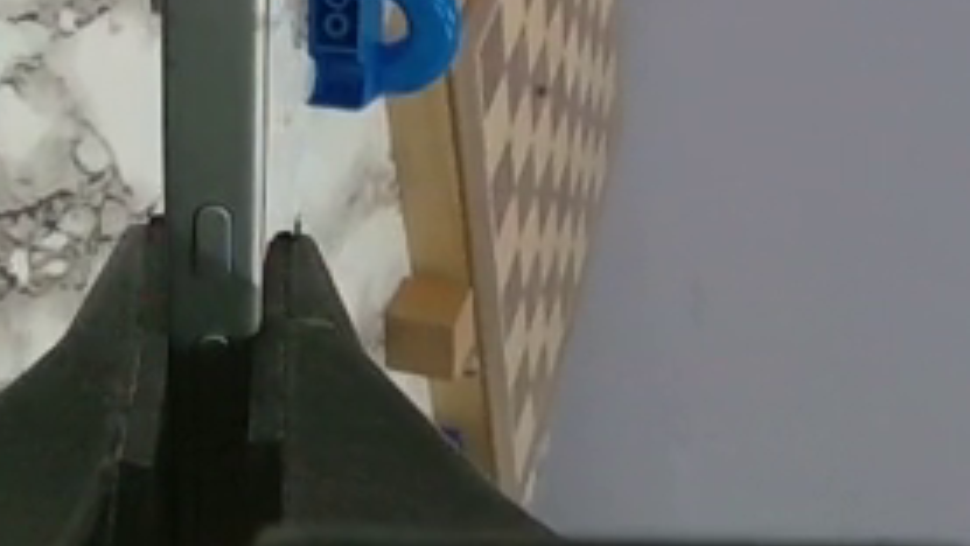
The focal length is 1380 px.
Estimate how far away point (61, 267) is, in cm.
27.1
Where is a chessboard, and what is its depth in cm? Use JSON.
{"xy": [502, 148], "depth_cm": 51.6}
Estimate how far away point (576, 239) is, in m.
0.694
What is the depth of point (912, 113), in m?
0.849
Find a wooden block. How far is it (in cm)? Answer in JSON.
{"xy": [432, 313], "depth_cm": 48.0}
